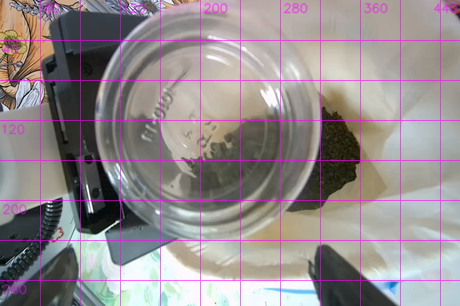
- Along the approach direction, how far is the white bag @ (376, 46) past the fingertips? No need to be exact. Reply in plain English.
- I'd say 0.17 m.
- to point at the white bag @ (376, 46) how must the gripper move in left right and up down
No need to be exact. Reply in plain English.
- 0.17 m to the right and 0.05 m up to line up with the white bag @ (376, 46).
